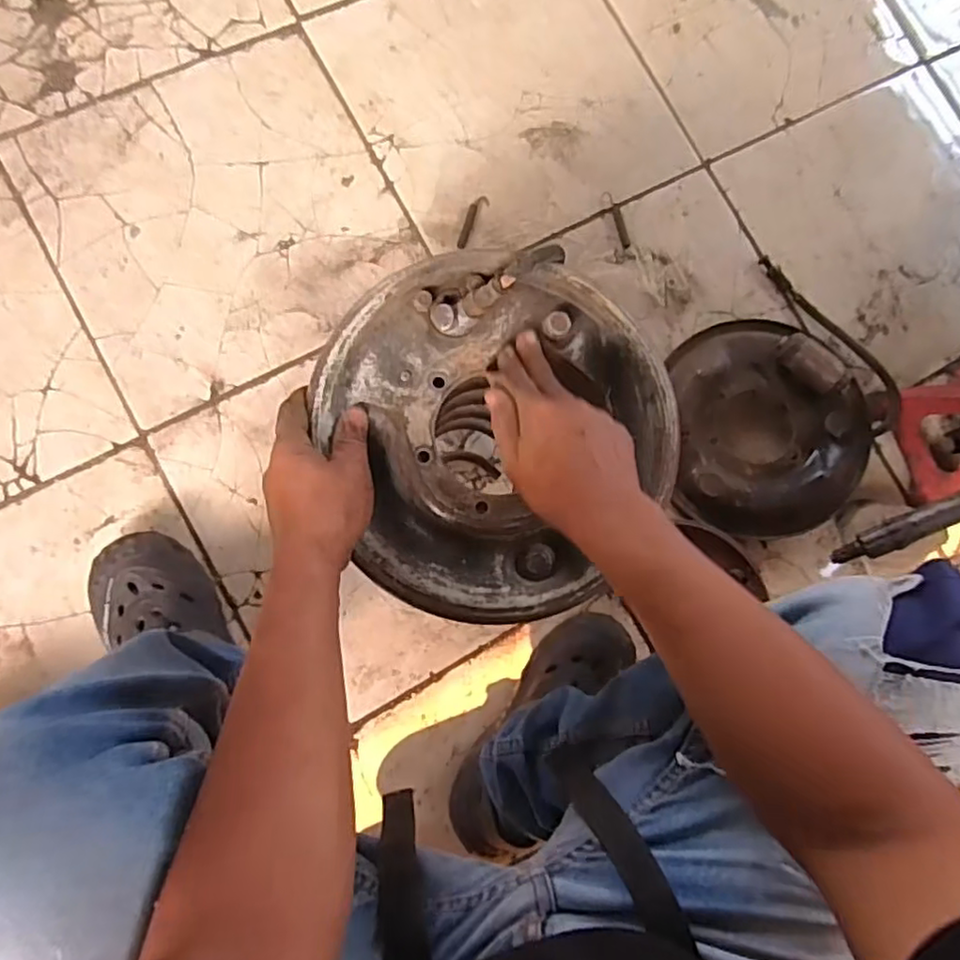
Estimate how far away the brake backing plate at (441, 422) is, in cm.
48.0
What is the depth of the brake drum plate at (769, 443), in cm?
82.8
